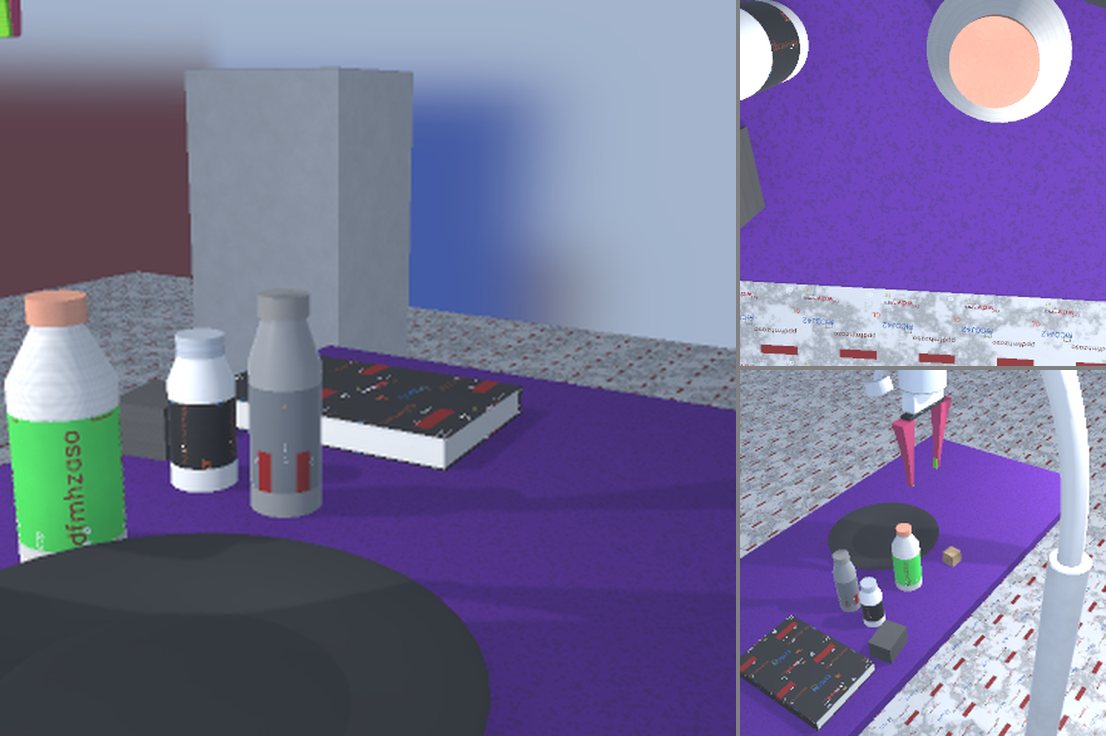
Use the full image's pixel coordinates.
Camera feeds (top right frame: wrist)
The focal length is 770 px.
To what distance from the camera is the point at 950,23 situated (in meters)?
0.28

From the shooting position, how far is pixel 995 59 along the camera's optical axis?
251 mm

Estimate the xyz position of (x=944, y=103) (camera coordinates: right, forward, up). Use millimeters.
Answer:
(12, 401, 41)

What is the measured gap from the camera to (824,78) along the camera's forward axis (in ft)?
1.33

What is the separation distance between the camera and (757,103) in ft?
1.36

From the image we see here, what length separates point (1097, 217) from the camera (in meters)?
0.41

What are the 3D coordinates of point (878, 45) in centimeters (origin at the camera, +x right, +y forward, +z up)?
(-2.2, 39.8, 7.0)

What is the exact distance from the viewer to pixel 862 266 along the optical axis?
431 mm

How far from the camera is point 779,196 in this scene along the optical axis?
426 mm

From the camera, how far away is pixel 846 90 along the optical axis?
0.41 meters

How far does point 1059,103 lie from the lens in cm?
39.3
